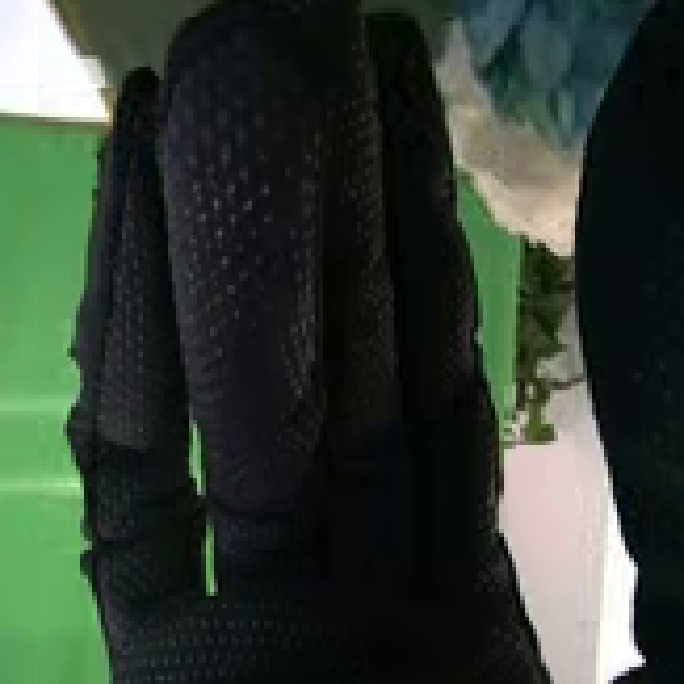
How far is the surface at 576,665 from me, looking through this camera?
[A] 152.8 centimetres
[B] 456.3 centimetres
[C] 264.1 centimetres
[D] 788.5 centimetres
[C] 264.1 centimetres
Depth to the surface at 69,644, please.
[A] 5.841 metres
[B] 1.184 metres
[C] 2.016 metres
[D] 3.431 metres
[B] 1.184 metres
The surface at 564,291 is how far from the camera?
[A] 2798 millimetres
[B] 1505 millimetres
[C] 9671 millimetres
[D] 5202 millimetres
[A] 2798 millimetres
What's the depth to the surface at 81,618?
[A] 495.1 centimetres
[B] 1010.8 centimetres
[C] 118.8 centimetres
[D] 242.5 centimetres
[C] 118.8 centimetres
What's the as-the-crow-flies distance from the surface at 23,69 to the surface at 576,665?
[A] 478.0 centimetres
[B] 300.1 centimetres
[B] 300.1 centimetres
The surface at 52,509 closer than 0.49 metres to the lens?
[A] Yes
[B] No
[B] No
